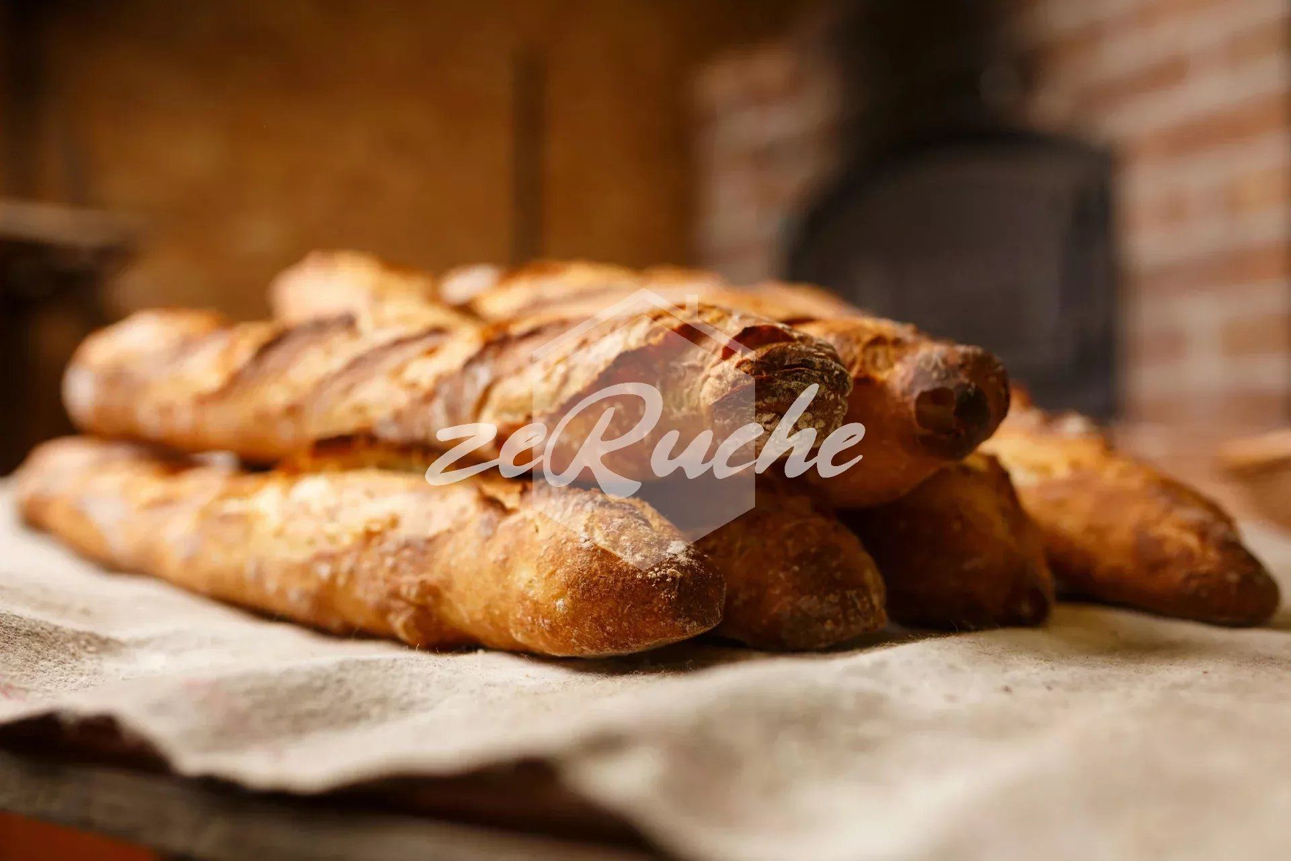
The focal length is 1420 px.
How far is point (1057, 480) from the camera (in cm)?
60.4
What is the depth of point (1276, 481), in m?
0.71
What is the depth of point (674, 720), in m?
0.48
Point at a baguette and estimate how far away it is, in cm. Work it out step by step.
Location: (438, 377)
Edge pixels: (64, 390), (844, 377)
Apparent size = √((844 - 64)² + (390 - 377)²) = 780 px
Physical size ≈ 31.8 cm
Distance = focal length × physical size / apparent size = 1420 × 31.8 / 780 = 57.9 cm
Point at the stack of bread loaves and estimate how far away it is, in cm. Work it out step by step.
Location: (542, 568)
Edge pixels: (36, 451), (1229, 523)
Apparent size = √((1229 - 36)² + (523 - 451)²) = 1195 px
Physical size ≈ 47.7 cm
Distance = focal length × physical size / apparent size = 1420 × 47.7 / 1195 = 56.7 cm
